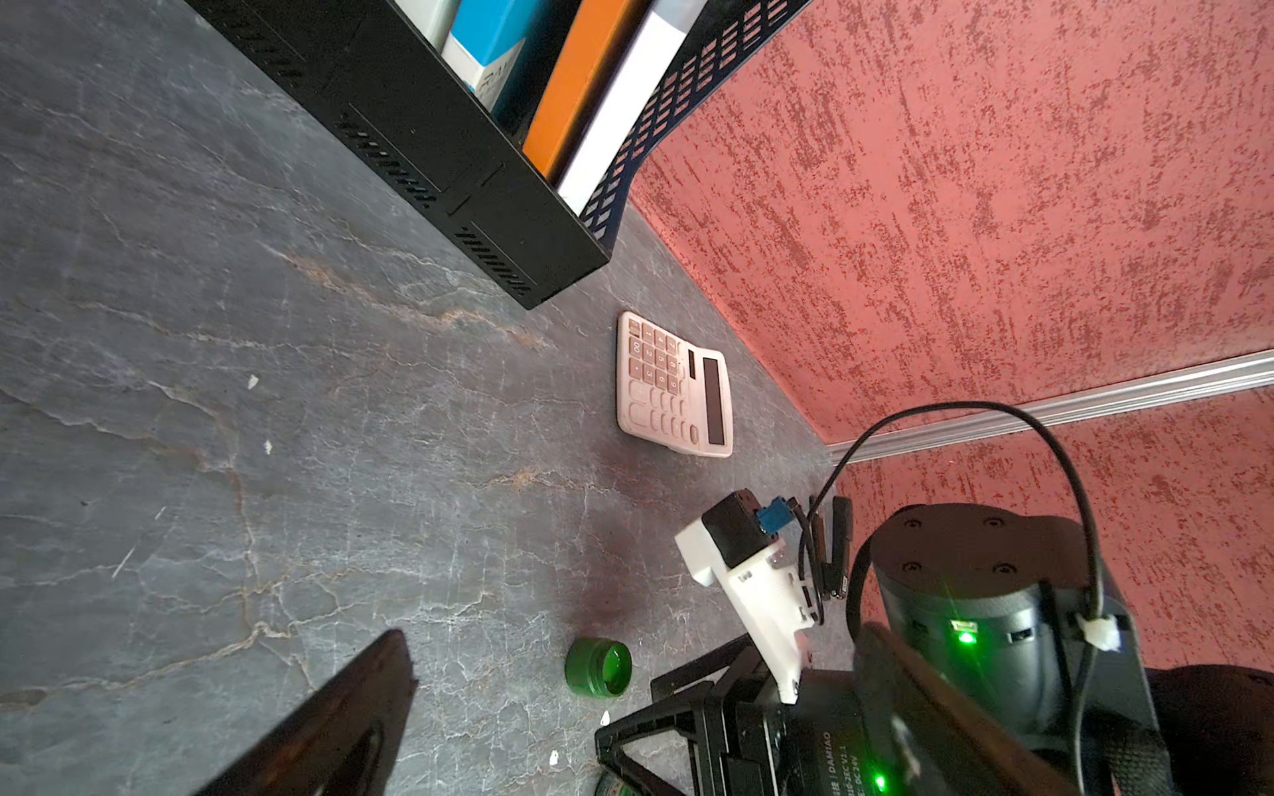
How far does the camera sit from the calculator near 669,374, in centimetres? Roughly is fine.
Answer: approximately 45 centimetres
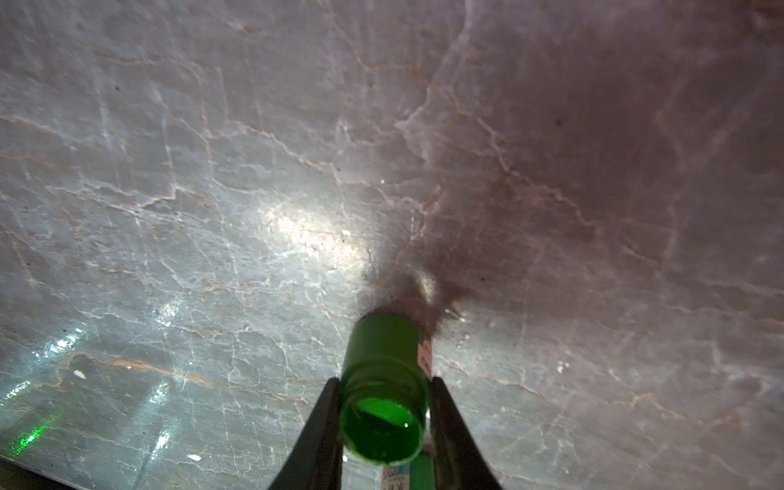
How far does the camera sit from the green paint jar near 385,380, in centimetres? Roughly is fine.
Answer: approximately 8 centimetres
